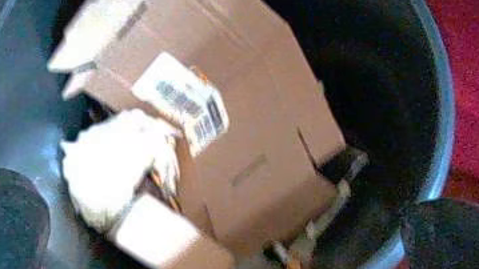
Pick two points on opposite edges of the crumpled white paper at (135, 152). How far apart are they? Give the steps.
Real span ~ 10.6 cm
Edge pixels: (71, 195), (174, 128)
Apparent span = sqrt((174 - 71)**2 + (195 - 128)**2) = 123 px
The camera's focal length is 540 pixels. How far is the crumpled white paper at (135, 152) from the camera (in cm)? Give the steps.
Depth = focal length * real span / apparent span = 540 * 10.6 / 123 = 46.5 cm
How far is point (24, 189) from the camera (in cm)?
9.0
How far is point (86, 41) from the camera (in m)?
0.415
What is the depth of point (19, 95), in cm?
38.6
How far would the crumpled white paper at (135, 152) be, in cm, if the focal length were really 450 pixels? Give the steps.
Depth = focal length * real span / apparent span = 450 * 10.6 / 123 = 38.8 cm
